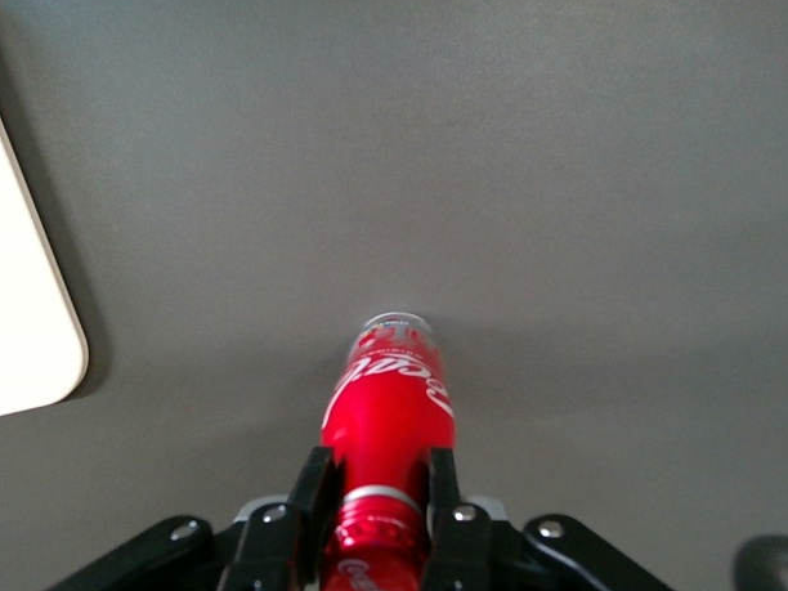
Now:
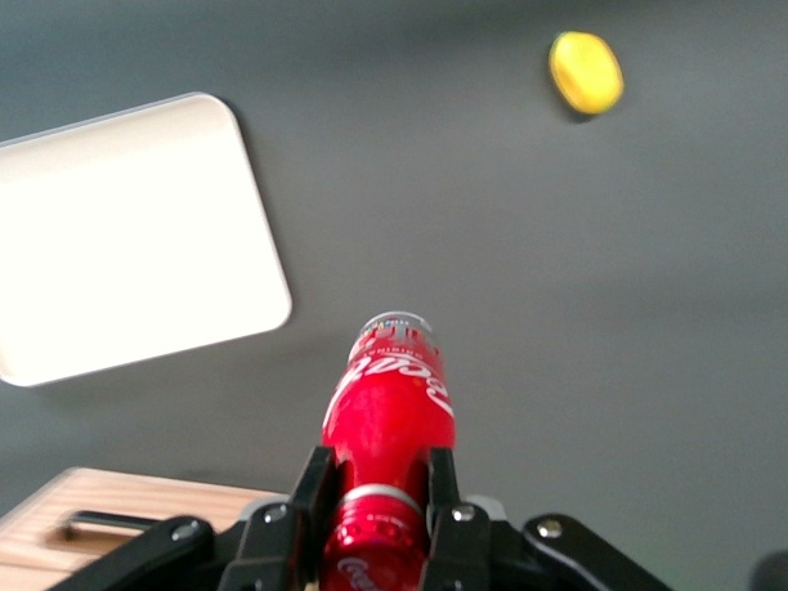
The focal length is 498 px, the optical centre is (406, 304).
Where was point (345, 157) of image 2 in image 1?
[167, 39]
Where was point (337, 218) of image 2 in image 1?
[156, 168]
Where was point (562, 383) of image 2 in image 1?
[609, 500]
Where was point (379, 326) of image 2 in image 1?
moved
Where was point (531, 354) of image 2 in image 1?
[550, 446]
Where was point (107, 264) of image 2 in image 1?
out of view
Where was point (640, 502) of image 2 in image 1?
out of view
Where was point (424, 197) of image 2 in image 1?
[332, 126]
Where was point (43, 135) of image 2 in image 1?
out of view
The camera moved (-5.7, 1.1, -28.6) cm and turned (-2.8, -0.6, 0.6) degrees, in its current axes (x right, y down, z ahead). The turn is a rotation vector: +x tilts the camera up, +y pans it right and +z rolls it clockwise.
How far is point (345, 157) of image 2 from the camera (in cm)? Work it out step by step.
In image 1: (167, 39)
Lens distortion: small
Without the rotation = (167, 39) rotated by (2.8, 0.6, -0.6) degrees = (164, 11)
Shift in x = 164 - 345 = -181 px
Pixels from centre = 164 - 406 = -242 px
Depth = (focal length * move right - pixels from centre * move ahead) / shift = (498 * (-5.7) - (-242) * (-28.6)) / (-181) = (-2838.6 - 6921.2) / (-181) = -9759.8 / (-181) = 53.9 cm
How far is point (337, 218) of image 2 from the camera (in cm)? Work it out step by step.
In image 1: (156, 168)
Lens distortion: small
Without the rotation = (156, 168) rotated by (2.8, 0.6, -0.6) degrees = (157, 145)
Shift in x = 157 - 337 = -180 px
Pixels from centre = 157 - 406 = -249 px
Depth = (focal length * move right - pixels from centre * move ahead) / shift = (498 * (-5.7) - (-249) * (-28.6)) / (-180) = (-2838.6 - 7121.4) / (-180) = -9960 / (-180) = 55.3 cm
